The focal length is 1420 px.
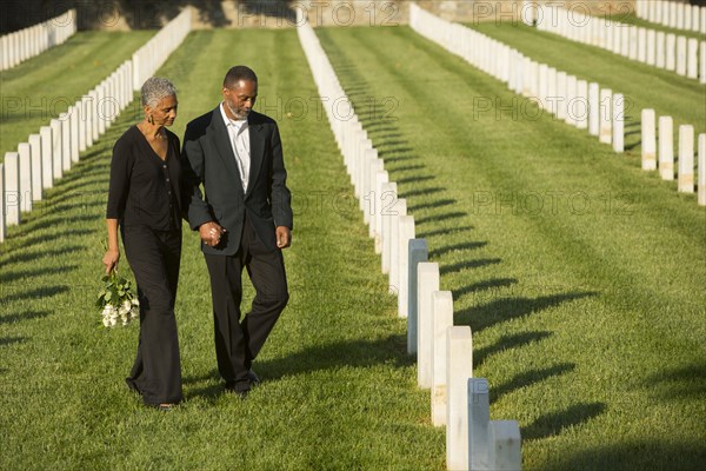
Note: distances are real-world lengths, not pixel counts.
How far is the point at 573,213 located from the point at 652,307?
5.07 metres

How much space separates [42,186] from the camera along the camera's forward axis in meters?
20.1

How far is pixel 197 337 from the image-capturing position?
1144 cm

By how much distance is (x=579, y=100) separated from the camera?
25.5 meters

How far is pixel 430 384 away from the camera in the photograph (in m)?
9.88

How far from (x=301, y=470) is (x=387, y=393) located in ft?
5.75

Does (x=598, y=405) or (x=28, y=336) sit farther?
(x=28, y=336)

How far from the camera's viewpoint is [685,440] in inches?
341

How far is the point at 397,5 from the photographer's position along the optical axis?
182 ft

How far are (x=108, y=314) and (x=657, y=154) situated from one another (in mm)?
14809

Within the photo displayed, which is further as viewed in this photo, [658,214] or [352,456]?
[658,214]

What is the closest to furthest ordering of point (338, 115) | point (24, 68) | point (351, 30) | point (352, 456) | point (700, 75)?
1. point (352, 456)
2. point (338, 115)
3. point (700, 75)
4. point (24, 68)
5. point (351, 30)

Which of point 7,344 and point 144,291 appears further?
point 7,344

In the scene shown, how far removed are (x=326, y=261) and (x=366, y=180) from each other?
230 centimetres

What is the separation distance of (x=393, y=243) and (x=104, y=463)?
5.20 m

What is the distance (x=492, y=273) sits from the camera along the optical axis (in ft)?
46.0

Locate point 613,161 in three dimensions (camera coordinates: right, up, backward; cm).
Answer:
(394, 111, -2145)

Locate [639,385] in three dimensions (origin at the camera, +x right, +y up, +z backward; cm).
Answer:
(200, -105, -992)

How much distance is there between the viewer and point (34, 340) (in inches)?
452

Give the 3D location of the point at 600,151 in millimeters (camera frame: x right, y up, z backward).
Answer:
(3917, 1330, -22438)

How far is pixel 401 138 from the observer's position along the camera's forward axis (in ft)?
80.8

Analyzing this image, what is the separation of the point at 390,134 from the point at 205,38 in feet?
80.0

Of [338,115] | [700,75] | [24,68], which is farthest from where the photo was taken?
[24,68]
